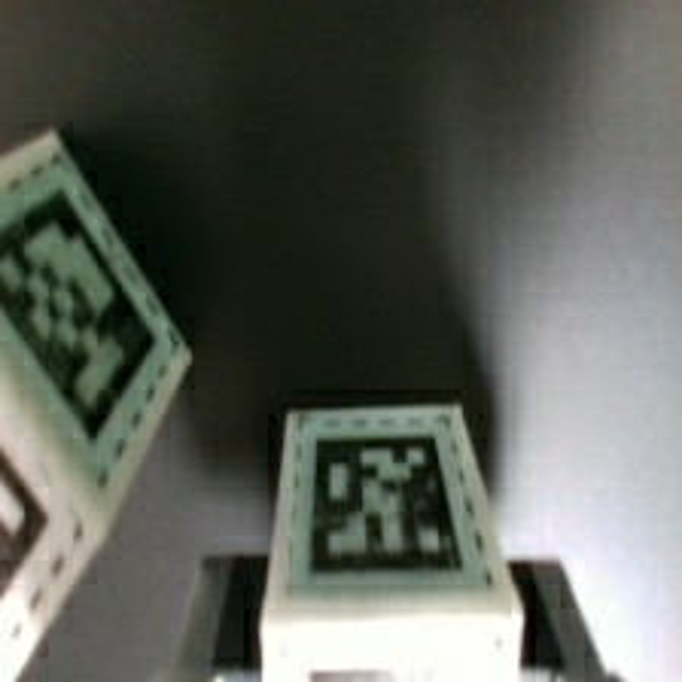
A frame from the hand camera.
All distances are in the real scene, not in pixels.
Q: how far between the spot at (607, 114) and the spot at (248, 580)
A: 7.5 centimeters.
Q: What's the distance from my viewpoint to the spot at (607, 114)?
A: 8.3 centimeters.
Q: distance camera the spot at (181, 41)
A: 8.3 centimeters.
Q: I'd like the distance from the camera to the spot at (357, 299).
A: 9.1 centimeters.
